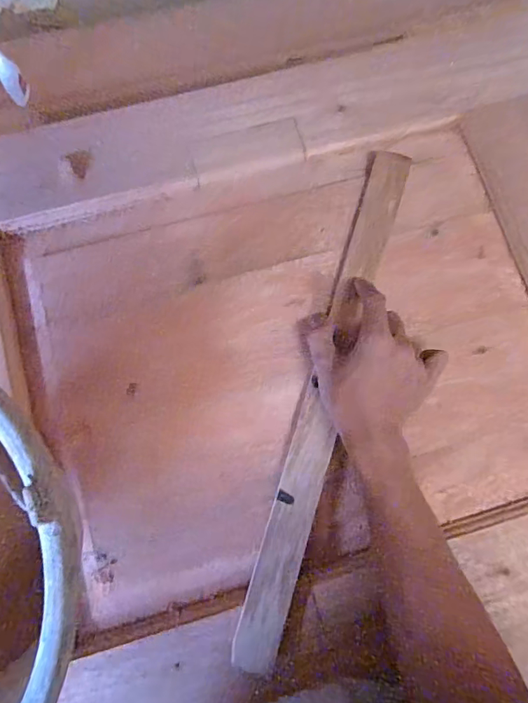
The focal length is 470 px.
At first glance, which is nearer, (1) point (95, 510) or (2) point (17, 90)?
(1) point (95, 510)

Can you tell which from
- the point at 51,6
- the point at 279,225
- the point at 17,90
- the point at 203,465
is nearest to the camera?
the point at 203,465

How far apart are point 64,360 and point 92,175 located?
0.633 feet

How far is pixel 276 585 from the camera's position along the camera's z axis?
397 millimetres

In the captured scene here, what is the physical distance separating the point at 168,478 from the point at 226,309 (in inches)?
6.73

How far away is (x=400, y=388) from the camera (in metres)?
0.395

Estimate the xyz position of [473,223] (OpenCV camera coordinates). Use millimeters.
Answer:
(216, -132, 487)

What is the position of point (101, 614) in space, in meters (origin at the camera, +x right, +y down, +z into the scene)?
(-0.139, 0.225, 0.403)

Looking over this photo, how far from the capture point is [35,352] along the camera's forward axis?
0.456m

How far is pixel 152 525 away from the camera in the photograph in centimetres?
42.9

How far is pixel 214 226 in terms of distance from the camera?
48.4 cm

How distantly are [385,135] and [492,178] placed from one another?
0.122 meters

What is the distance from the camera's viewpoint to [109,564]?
0.414 metres

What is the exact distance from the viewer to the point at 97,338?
454 millimetres

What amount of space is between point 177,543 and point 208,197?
0.339 m

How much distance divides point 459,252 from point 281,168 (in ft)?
0.668

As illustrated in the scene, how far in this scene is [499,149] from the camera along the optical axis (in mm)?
505

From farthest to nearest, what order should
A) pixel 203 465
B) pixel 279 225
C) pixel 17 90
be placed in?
pixel 17 90, pixel 279 225, pixel 203 465

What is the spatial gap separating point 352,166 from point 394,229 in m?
0.084

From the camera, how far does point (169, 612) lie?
0.412m

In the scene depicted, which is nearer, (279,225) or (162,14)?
(279,225)

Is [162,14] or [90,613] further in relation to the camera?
[162,14]

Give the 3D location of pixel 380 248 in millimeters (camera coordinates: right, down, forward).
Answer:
(115, -102, 467)
